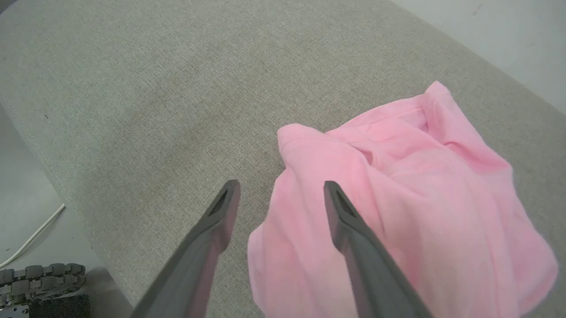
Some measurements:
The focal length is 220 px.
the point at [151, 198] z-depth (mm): 175
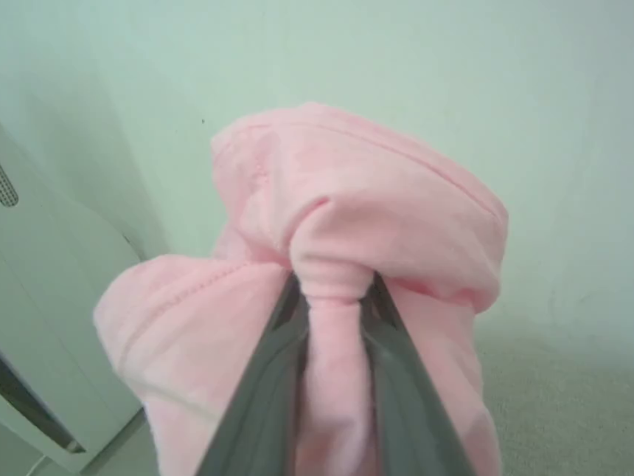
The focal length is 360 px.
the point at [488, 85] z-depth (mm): 353
